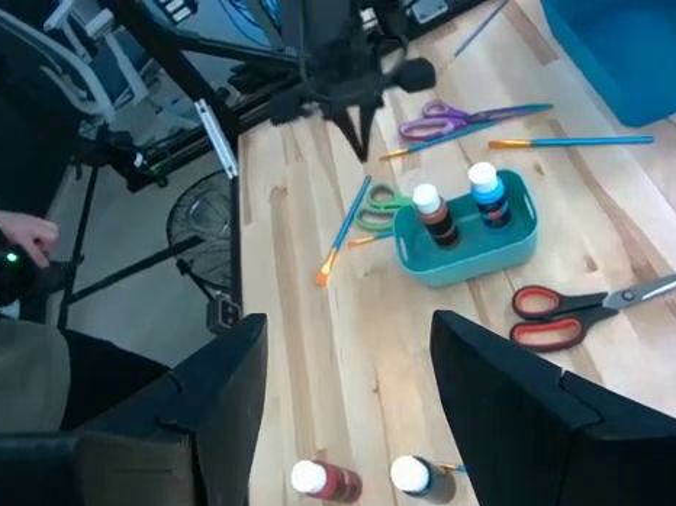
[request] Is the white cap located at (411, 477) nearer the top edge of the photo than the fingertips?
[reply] No.
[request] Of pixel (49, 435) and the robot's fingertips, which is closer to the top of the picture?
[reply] The robot's fingertips.
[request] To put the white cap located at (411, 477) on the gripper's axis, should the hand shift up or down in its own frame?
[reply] Down.
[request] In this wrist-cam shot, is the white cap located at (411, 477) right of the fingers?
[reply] Yes.
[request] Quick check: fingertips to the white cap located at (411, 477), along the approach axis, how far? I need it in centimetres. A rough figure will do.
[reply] Approximately 20 cm.
